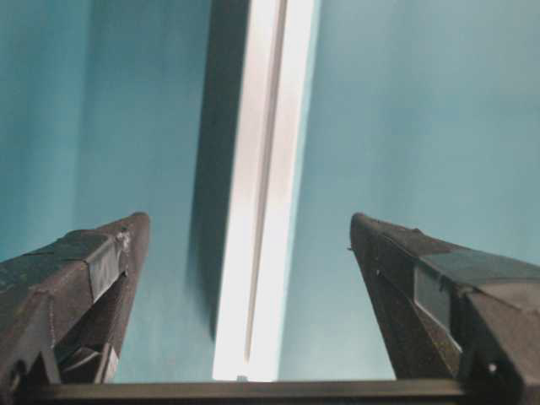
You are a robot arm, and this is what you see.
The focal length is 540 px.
**Question:** Point x=327, y=349 nearer to the lens than point x=275, y=252? Yes or no?
**Answer:** no

**Question:** What's the distance from my viewpoint to point x=229, y=298?
**Answer:** 29.4 cm

**Question:** If I drew a straight line from point x=37, y=93 to point x=229, y=298, how long would it be?
**Answer:** 17.3 cm

**Question:** Distance of point x=37, y=93 from the lens?
**Answer:** 33.0 cm

**Question:** Point x=270, y=321 — depth?
**Answer:** 29.4 cm

